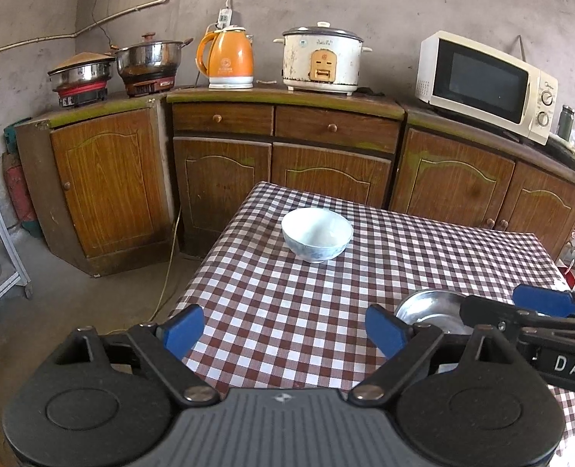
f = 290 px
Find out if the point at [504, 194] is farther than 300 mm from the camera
Yes
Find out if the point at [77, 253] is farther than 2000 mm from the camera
No
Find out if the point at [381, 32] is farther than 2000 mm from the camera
No
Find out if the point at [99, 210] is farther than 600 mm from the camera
Yes
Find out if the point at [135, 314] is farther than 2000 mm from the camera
No
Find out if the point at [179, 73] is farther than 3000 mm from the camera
No
